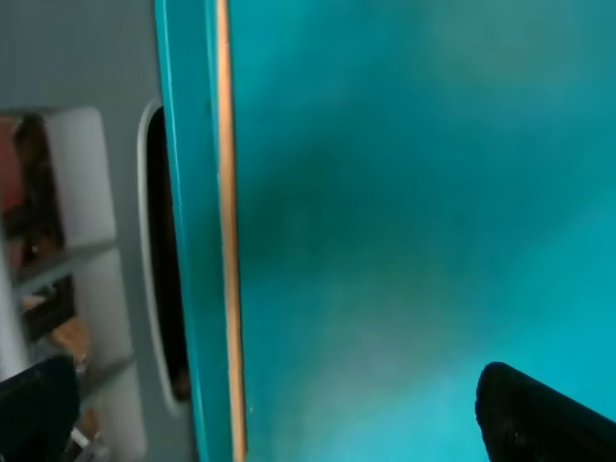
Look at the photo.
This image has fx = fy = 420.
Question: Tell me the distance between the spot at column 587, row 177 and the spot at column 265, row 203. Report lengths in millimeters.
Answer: Best guess: 128 millimeters.

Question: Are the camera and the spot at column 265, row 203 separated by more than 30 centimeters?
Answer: no

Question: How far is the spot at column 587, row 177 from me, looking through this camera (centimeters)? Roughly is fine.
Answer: It's roughly 16 centimeters from the lens.

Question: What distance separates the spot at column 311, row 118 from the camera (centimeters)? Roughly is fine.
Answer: Maybe 18 centimeters.

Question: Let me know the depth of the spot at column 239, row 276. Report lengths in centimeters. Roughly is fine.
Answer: 20 centimeters from the camera.

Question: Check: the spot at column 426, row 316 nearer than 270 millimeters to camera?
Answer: yes

